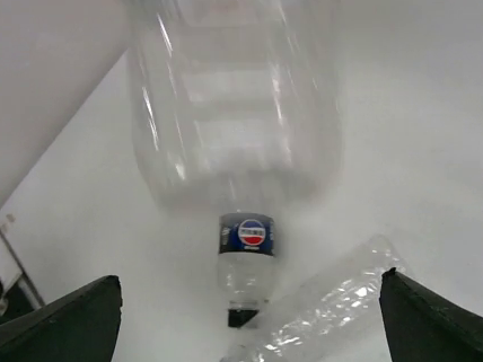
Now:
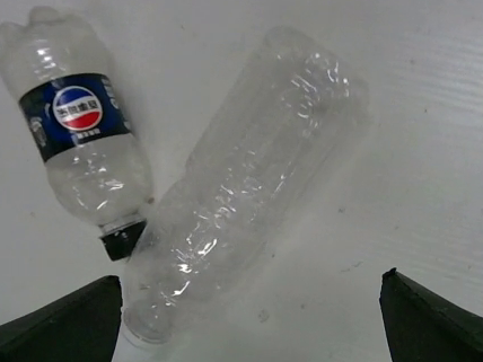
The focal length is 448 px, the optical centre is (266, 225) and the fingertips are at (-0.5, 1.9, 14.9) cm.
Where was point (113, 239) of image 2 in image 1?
[234, 313]
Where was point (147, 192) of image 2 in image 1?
[266, 294]
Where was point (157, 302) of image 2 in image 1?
[244, 361]
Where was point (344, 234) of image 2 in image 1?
out of view
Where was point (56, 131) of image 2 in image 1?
[235, 239]
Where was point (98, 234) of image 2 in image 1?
[228, 307]
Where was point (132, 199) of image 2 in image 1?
[257, 295]
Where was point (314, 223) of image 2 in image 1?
[360, 354]
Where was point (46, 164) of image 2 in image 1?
[220, 255]
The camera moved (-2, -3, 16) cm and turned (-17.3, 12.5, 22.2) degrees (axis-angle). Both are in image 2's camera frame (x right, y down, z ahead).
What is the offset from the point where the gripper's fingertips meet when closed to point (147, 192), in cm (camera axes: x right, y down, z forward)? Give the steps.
Match in image 1: (266, 294)
Lens distortion: small
Corrected for the turn = (266, 294) rotated by (17.3, -12.5, -22.2) degrees = (169, 175)
Shift in x = 169 − 147 = 22 px
Pixels from centre = 169 − 266 = -97 px
Depth = (focal length × move right − pixels from centre × move ahead) / shift = (448 × (-2) − (-97) × 16) / 22 = (-896 − (-1552)) / 22 = 656 / 22 = 29.8 cm
Right of the camera = (x − centre x) × depth / focal length = (147 − 266) × 29.8 / 448 = -7.9 cm
Down from the camera = (y − centre y) × depth / focal length = (192 − 225) × 29.8 / 448 = -2.2 cm
Offset = (right, down, depth) − fingertips = (-7.9, -2.2, 29.8) − (-0.5, 1.9, 14.9) = (-7.4, -4.1, 14.9) cm
If I closed now, would that point be between the fingertips? no
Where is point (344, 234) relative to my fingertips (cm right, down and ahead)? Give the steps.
Match in image 1: out of view, so can't triangulate
Estimated depth ≈ 26.1 cm
Right of the camera = (x − centre x) × depth / focal length = (344 − 266) × 26.1 / 448 = 4.5 cm
Down from the camera = (y − centre y) × depth / focal length = (234 − 225) × 26.1 / 448 = 0.5 cm
Offset = (right, down, depth) − fingertips = (4.5, 0.5, 26.1) − (-0.5, 1.9, 14.9) = (5.0, -1.4, 11.2) cm
If I closed now, would that point be between the fingertips? no
